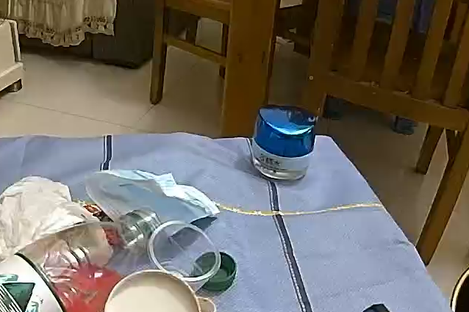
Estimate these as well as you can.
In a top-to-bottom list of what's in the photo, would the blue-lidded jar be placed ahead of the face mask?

Yes

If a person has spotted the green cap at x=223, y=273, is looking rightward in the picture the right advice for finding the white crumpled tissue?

No

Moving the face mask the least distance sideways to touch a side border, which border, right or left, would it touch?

Left

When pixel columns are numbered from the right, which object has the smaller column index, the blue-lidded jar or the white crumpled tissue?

The blue-lidded jar

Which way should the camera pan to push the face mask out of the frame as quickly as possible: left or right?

Right

